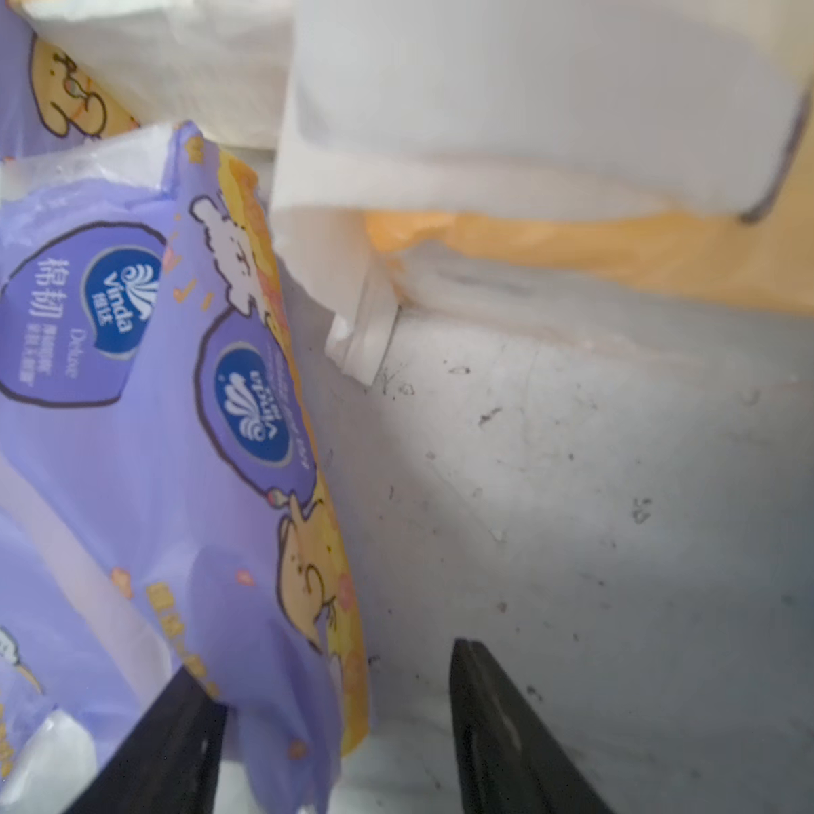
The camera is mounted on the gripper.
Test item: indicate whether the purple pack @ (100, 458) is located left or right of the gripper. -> Left.
